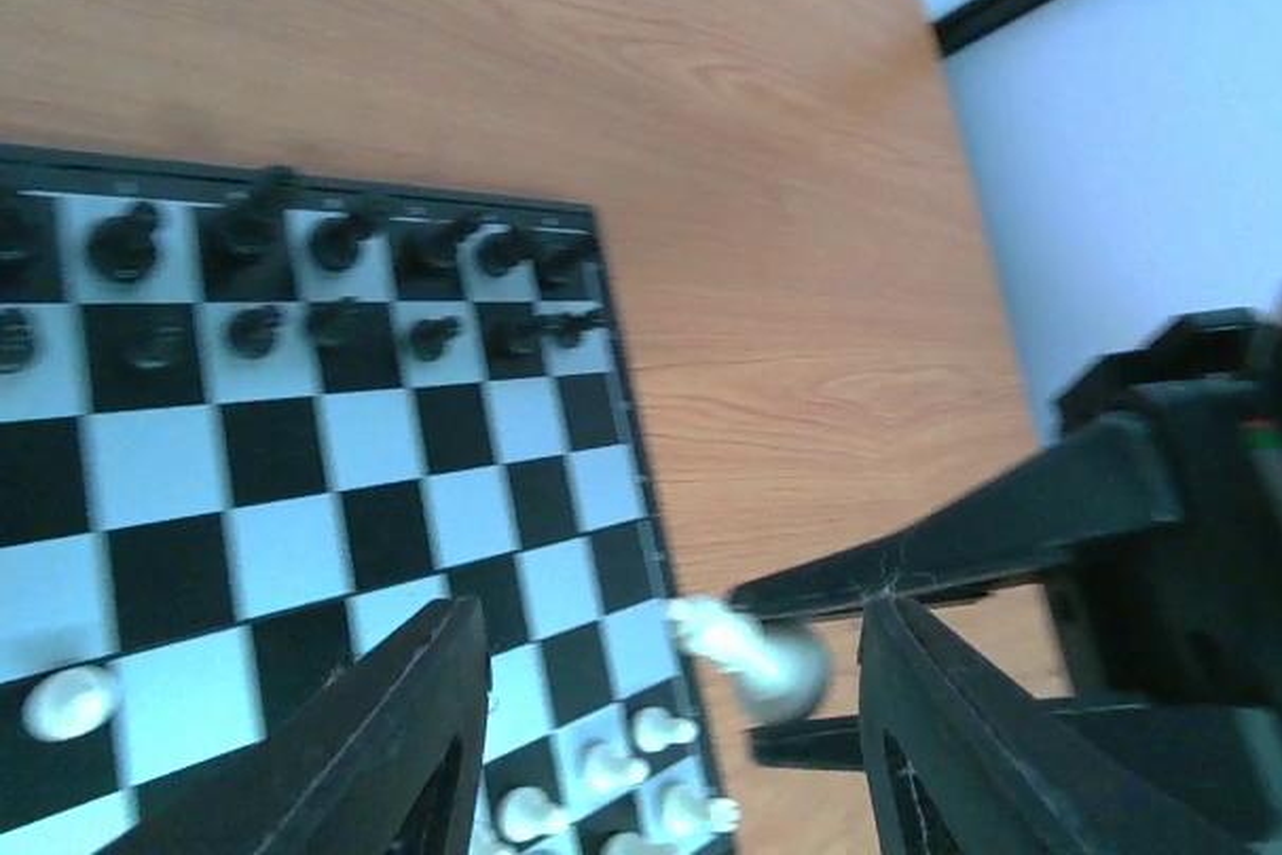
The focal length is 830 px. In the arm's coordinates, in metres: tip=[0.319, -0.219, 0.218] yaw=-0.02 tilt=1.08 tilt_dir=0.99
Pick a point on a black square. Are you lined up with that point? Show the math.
Black square: pixel (269, 432)
Going straight down, the gripper lands at: (181, 683)
Offset right in the picture: about 0.010 m
Offset up in the picture: about 0.072 m
Picture right, in the arm's axes = (cos(yaw), sin(yaw)) = (cos(-0.02), sin(-0.02)) = (1.000, -0.020)
Picture up, in the arm's axes = (-sin(yaw), cos(yaw)) = (0.020, 1.000)
Move = offset right * picture right + offset up * picture up = 0.010 * (1.000, -0.020) + 0.072 * (0.020, 1.000) = (0.011, 0.072) m
Target = tip + move = (0.319, -0.219) + (0.011, 0.072) = (0.330, -0.147) m
Distance to move = sqrt(0.011^2 + 0.072^2) = 0.073 m
Lined up (within 0.02 m)? 0.073 >= 0.02, so no
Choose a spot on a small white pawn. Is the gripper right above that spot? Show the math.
Small white pawn: pixel (529, 817)
Going straight down, the gripper lands at: (181, 683)
Offset right in the picture: about 0.110 m
Offset up in the picture: about -0.039 m
Picture right, in the arm's axes = (cos(yaw), sin(yaw)) = (cos(-0.02), sin(-0.02)) = (1.000, -0.020)
Picture up, in the arm's axes = (-sin(yaw), cos(yaw)) = (0.020, 1.000)
Move = offset right * picture right + offset up * picture up = 0.110 * (1.000, -0.020) + (-0.039) * (0.020, 1.000) = (0.109, -0.041) m
Target = tip + move = (0.319, -0.219) + (0.109, -0.041) = (0.428, -0.260) m
Distance to move = sqrt(0.109^2 + (-0.041)^2) = 0.116 m
Lined up (within 0.02 m)? 0.116 >= 0.02, so no
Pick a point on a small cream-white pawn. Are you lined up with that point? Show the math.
Small cream-white pawn: pixel (688, 813)
Going straight down, the gripper lands at: (181, 683)
Offset right in the picture: about 0.179 m
Offset up in the picture: about -0.041 m
Picture right, in the arm's axes = (cos(yaw), sin(yaw)) = (cos(-0.02), sin(-0.02)) = (1.000, -0.020)
Picture up, in the arm's axes = (-sin(yaw), cos(yaw)) = (0.020, 1.000)
Move = offset right * picture right + offset up * picture up = 0.179 * (1.000, -0.020) + (-0.041) * (0.020, 1.000) = (0.178, -0.045) m
Target = tip + move = (0.319, -0.219) + (0.178, -0.045) = (0.497, -0.264) m
Distance to move = sqrt(0.178^2 + (-0.045)^2) = 0.184 m
Lined up (within 0.02 m)? 0.184 >= 0.02, so no
